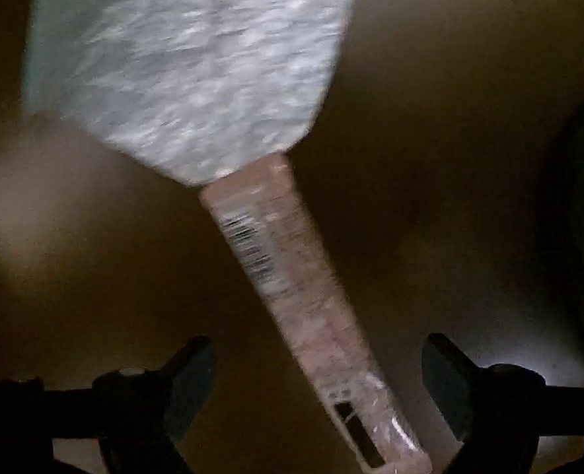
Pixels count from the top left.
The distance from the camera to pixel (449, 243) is 6.0 inches.
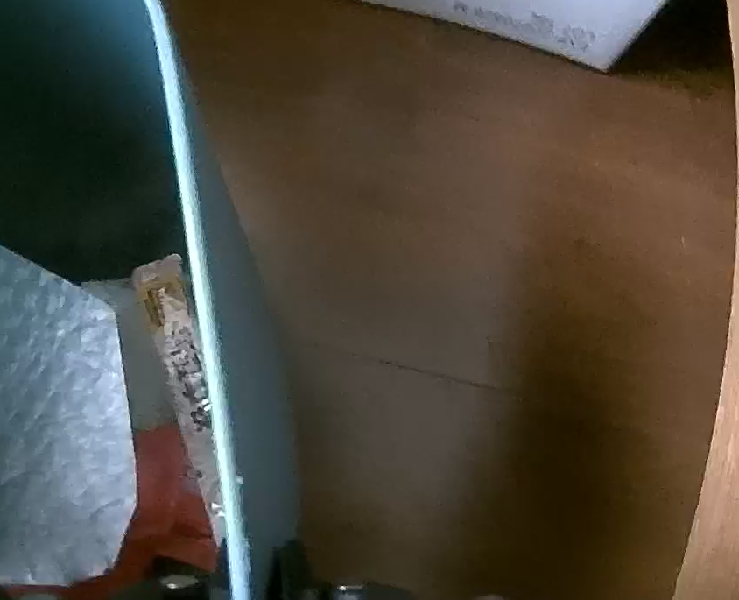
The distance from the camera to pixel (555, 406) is 15.6 inches.
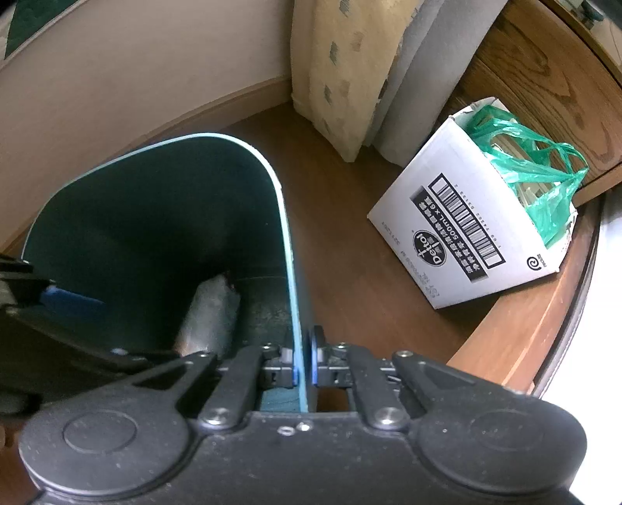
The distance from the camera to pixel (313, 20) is 11.6 inches.
